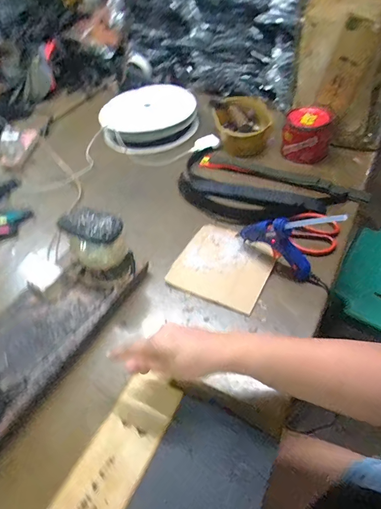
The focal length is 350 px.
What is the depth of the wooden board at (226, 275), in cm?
61.2
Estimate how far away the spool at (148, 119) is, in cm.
94.3
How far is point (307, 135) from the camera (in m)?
0.75
